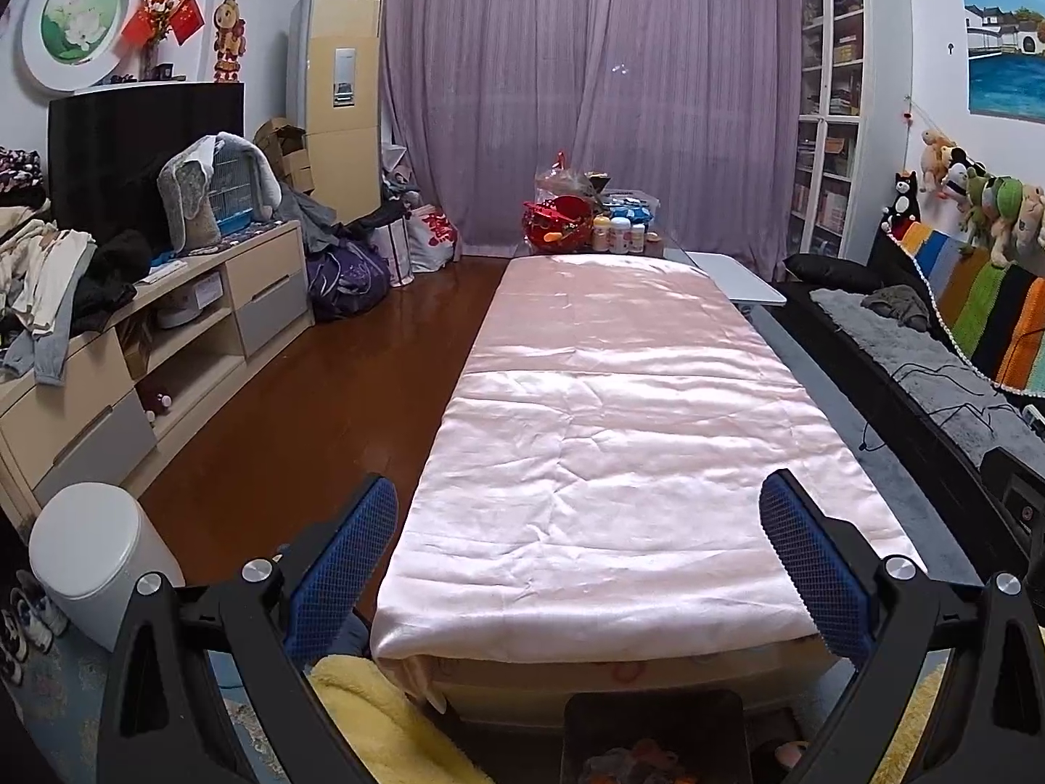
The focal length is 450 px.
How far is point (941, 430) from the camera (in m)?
0.884
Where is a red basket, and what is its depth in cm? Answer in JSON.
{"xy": [566, 215], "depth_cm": 137.7}
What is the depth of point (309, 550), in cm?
7.4
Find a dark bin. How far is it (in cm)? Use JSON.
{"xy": [699, 726], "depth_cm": 33.9}
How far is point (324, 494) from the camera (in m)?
0.921
